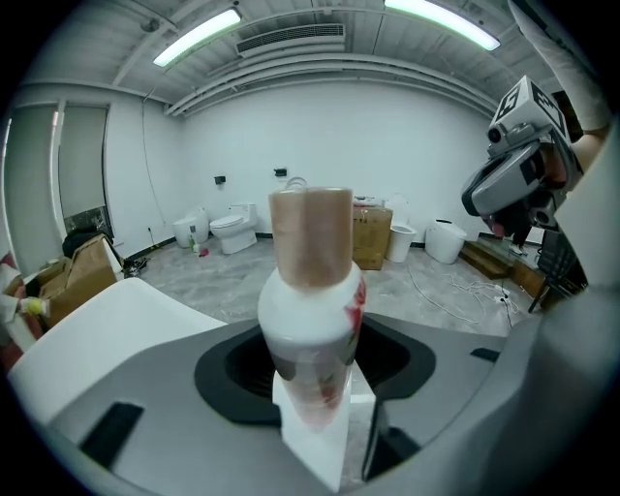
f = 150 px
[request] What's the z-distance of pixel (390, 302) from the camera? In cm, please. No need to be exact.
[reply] 108 cm
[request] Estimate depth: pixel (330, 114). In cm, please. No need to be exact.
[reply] 161 cm
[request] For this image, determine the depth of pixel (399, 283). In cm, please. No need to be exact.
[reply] 130 cm
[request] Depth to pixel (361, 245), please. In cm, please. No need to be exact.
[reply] 141 cm
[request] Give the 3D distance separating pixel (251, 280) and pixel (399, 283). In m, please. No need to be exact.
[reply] 1.45 m
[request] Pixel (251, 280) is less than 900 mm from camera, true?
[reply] no
